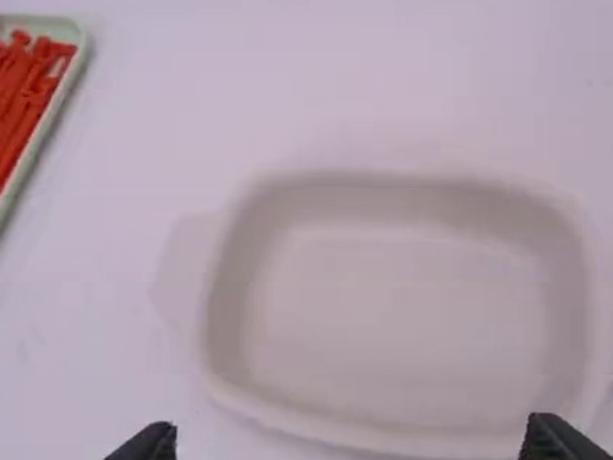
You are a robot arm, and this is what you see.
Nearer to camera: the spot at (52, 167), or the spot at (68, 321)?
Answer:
the spot at (68, 321)
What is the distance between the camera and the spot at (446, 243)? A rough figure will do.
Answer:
12 inches
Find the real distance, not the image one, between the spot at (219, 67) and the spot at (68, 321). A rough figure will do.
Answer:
8 inches
